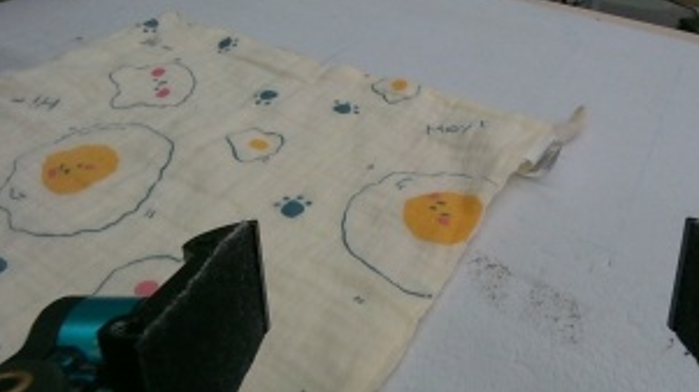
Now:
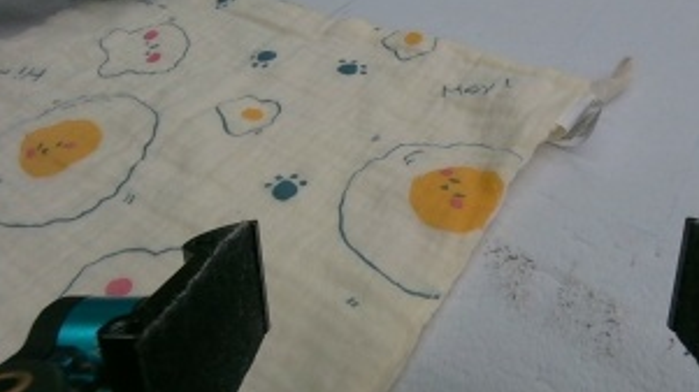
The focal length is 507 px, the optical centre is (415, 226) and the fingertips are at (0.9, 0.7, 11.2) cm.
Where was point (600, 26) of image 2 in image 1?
[557, 80]
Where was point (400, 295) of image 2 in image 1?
[400, 294]
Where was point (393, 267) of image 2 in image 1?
[392, 272]
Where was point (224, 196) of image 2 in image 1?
[238, 212]
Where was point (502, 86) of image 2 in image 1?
[478, 127]
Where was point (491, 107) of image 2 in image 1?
[469, 143]
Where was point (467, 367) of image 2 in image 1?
[457, 352]
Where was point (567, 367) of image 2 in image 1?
[540, 352]
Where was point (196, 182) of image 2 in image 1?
[211, 200]
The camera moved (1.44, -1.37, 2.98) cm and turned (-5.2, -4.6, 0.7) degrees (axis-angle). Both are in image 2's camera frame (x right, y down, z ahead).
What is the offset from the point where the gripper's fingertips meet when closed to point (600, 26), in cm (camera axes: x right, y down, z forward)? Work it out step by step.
Match in image 1: (557, 80)
Lens distortion: small
With the camera's turn undone = (557, 80) rotated by (5.2, 4.6, -0.7) degrees = (605, 22)
Shift in x = 605 - 600 = 5 px, too small to triangulate
Estimated depth: about 27.4 cm
Right of the camera = (x - centre x) * depth / focal length = (600 - 415) * 27.4 / 507 = 10.0 cm
Down from the camera = (y - centre y) * depth / focal length = (26 - 226) * 27.4 / 507 = -10.8 cm
From the fingertips = (right, down, depth) - fingertips = (10.0, -10.8, 27.4) - (0.9, 0.7, 11.2) = (9.1, -11.5, 16.2) cm
Between the fingers? no
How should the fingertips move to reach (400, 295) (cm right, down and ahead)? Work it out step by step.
Match in image 1: (400, 294)
Lens distortion: small
With the camera's turn undone = (400, 294) rotated by (5.2, 4.6, -0.7) degrees = (441, 248)
Shift in y = 248 - 295 = -47 px
Pixels from centre = 248 - 226 = 22 px
Depth = (focal length * move down - pixels from centre * move ahead) / shift = (507 * (-1.37) - 22 * 2.98) / (-47) = (-694.59 - 65.56) / (-47) = -760.15 / (-47) = 16.2 cm
Right of the camera = (x - centre x) * depth / focal length = (400 - 415) * 16.2 / 507 = -0.5 cm
Down from the camera = (y - centre y) * depth / focal length = (295 - 226) * 16.2 / 507 = 2.2 cm
From the fingertips = (right, down, depth) - fingertips = (-0.5, 2.2, 16.2) - (0.9, 0.7, 11.2) = (-1.4, 1.5, 5.0) cm
Between the fingers? no
